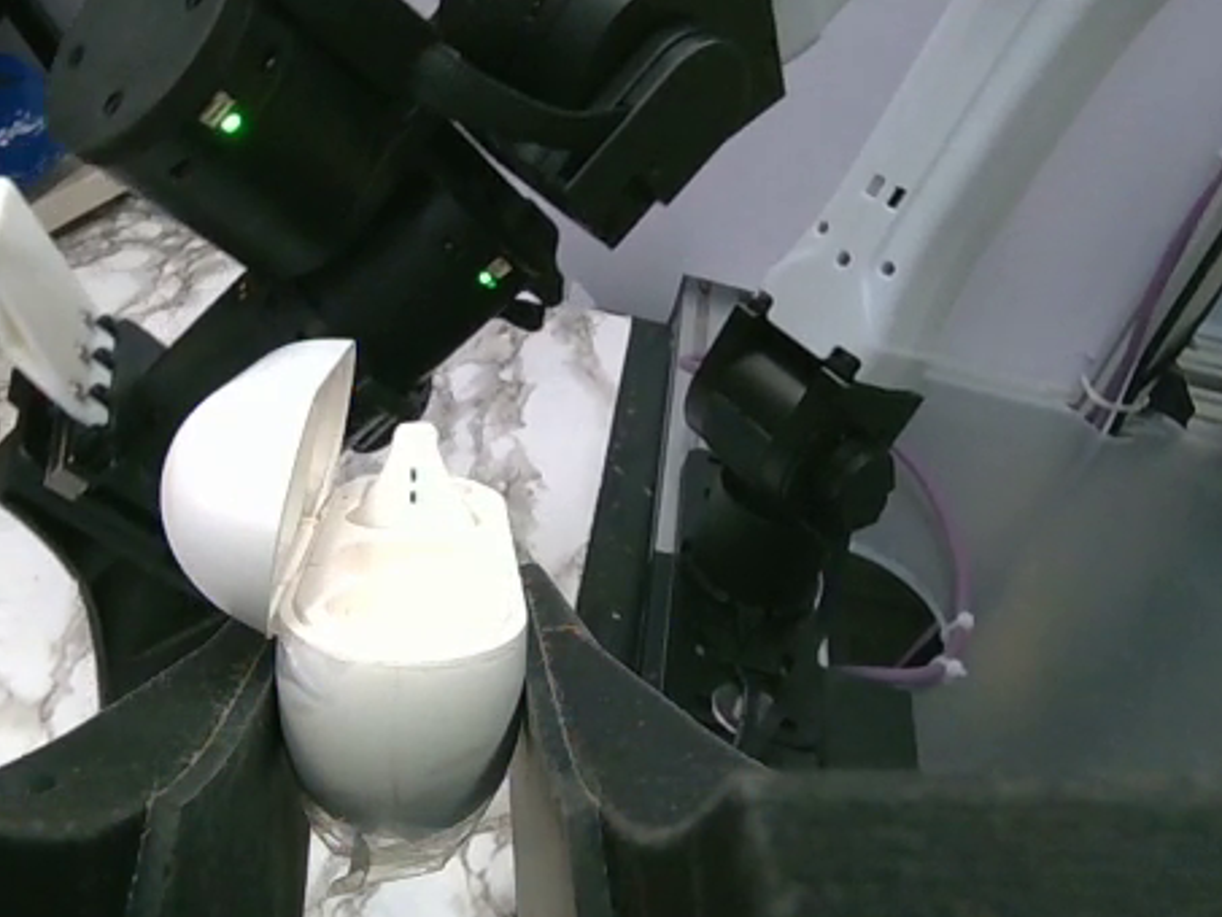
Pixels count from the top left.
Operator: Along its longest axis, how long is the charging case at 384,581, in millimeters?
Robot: 53
